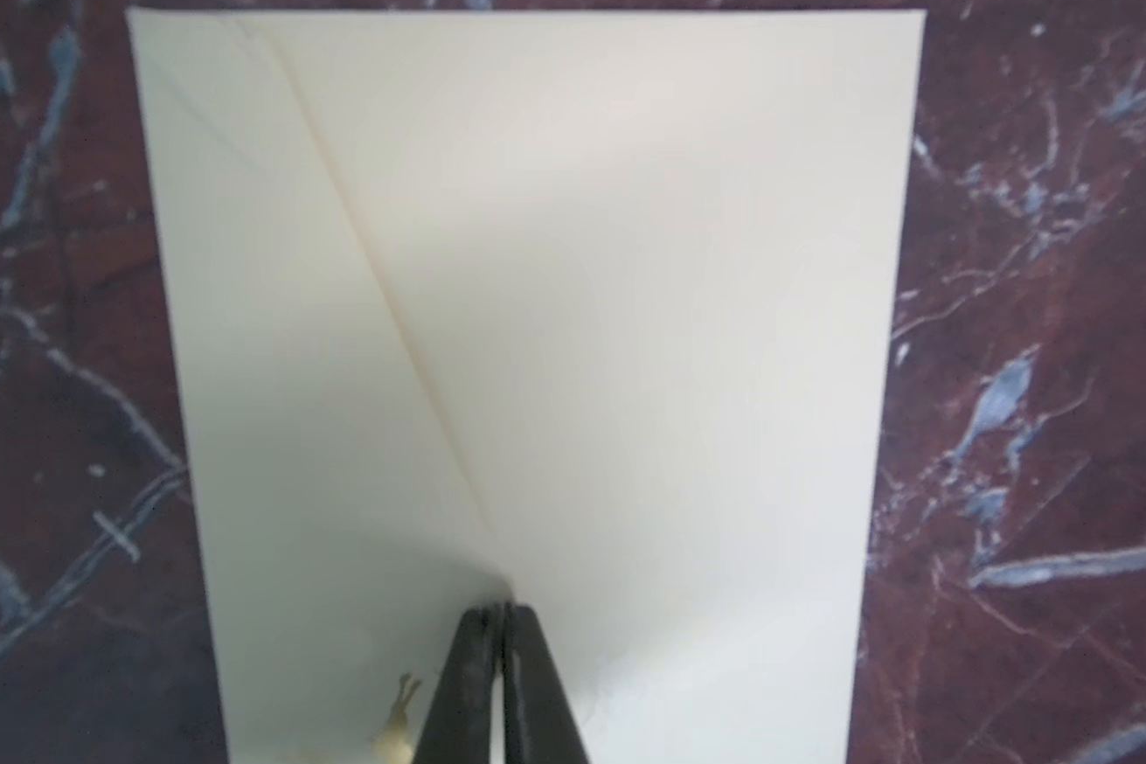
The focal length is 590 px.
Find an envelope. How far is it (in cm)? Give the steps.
Pixel: (528, 241)
Edge pixels: (185, 418), (879, 419)
Apparent size = √((879 − 185)² + (419 − 418)²) = 694 px
True size ≈ 11.1 cm
Depth = focal length × true size / apparent size = 590 × 11.1 / 694 = 9.4 cm
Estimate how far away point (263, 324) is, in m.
0.085
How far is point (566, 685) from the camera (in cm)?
10.2
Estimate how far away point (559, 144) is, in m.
0.085
